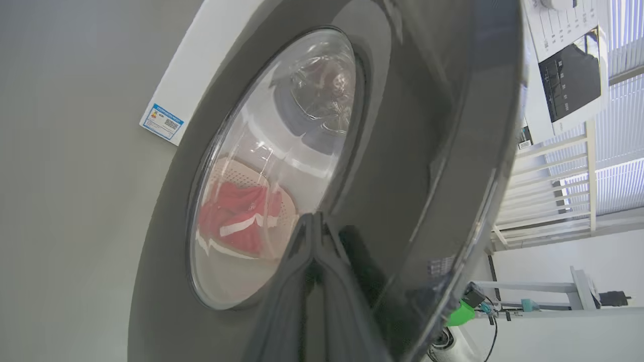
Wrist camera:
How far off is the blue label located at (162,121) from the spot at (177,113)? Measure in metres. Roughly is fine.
~0.07 metres
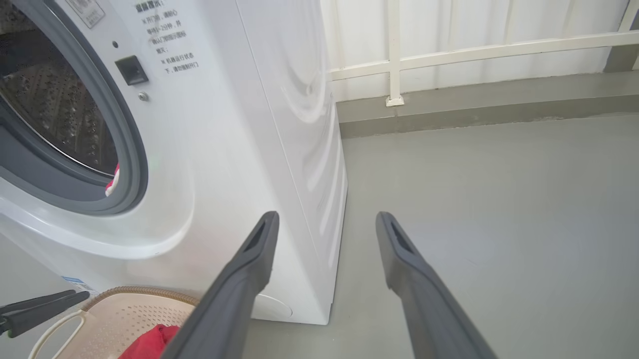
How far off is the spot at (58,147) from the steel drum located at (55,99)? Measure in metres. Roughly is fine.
~0.12 metres
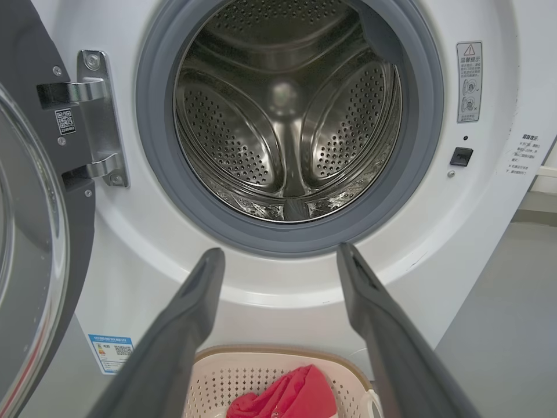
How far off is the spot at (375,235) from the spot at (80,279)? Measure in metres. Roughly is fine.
~0.33 metres
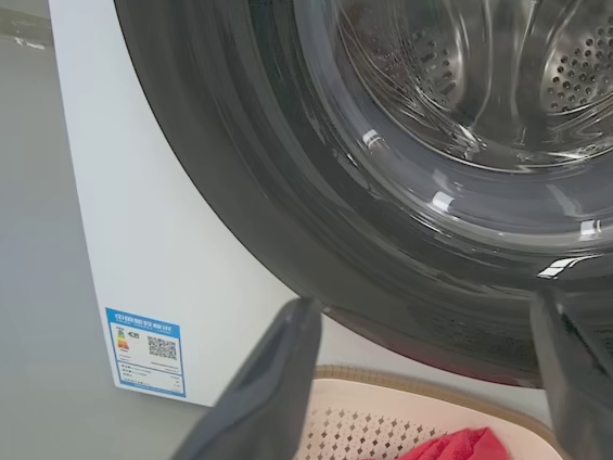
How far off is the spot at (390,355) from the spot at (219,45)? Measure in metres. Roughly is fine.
~0.28 metres
